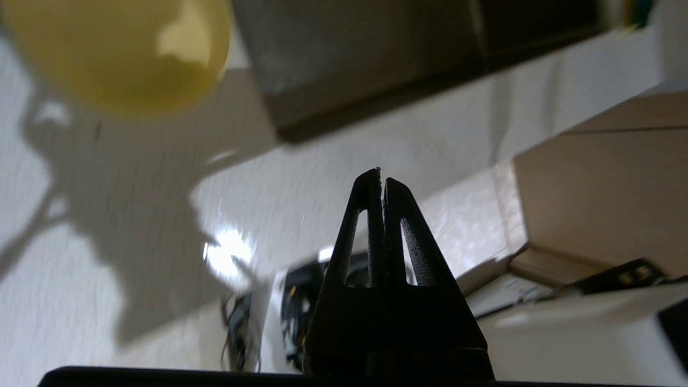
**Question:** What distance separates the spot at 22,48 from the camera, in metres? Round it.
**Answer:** ~0.24m

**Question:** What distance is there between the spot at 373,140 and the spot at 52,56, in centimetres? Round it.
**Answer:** ~27cm

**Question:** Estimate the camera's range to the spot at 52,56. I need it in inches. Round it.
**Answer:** ~10in

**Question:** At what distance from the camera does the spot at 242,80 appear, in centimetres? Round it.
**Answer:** ~31cm

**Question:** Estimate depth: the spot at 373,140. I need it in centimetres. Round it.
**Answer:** ~36cm

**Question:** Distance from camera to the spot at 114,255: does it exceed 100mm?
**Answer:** yes

